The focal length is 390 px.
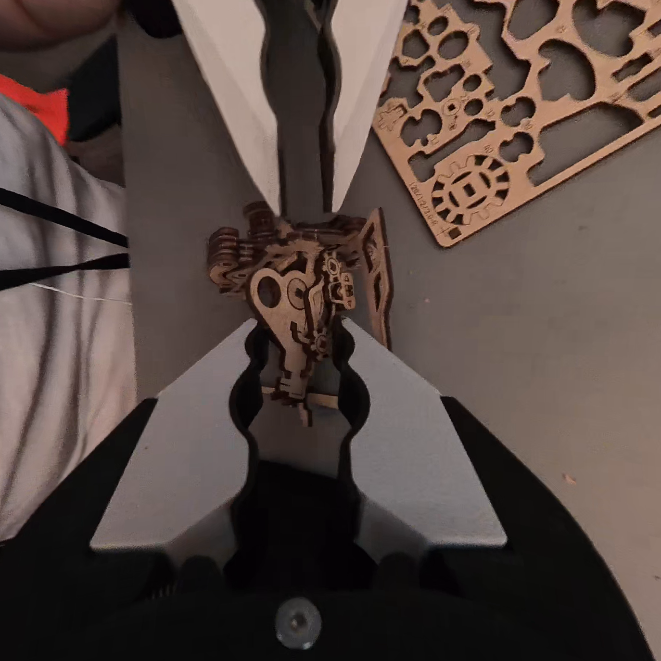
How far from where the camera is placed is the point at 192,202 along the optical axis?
237 millimetres

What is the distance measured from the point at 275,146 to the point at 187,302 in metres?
0.134

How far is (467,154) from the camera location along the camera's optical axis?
0.174m

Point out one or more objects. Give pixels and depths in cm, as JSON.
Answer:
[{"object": "model", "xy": [293, 272], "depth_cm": 13.4}]

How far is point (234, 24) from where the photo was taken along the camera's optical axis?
109 mm

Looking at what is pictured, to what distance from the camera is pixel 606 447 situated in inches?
5.67

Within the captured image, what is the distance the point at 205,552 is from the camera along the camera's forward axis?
0.064 m

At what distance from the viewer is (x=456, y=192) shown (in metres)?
0.174

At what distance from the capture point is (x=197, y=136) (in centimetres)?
24.3

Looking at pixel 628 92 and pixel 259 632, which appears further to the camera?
pixel 628 92

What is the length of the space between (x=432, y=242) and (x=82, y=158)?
531mm

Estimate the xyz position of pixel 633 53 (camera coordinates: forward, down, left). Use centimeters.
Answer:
(15.7, -10.1, -11.0)

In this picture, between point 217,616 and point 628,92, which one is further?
point 628,92

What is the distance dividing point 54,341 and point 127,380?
0.179ft

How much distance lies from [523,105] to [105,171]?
0.497m

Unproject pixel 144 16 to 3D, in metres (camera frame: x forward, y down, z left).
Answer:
(0.261, -0.207, 0.125)

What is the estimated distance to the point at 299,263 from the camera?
0.459 ft
